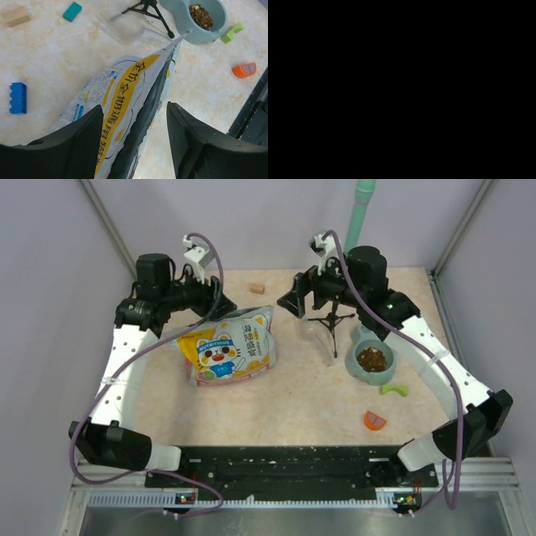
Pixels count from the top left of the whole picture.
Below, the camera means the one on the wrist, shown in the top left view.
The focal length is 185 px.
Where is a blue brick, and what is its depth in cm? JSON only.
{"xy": [17, 97], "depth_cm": 37.1}
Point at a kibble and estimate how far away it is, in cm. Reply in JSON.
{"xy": [201, 16], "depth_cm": 55.9}
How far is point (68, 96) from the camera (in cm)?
42.6
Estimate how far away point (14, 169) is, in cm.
4.5
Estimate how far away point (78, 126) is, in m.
0.096
